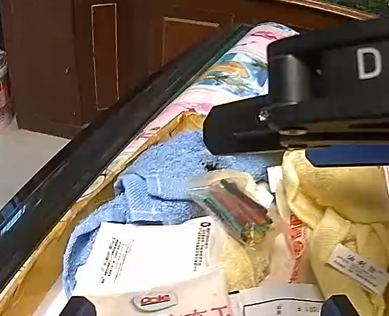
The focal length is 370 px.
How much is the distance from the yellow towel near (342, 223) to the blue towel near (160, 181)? 11.0cm
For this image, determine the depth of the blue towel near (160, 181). 22.7cm
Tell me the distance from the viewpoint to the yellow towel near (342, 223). 19.4cm
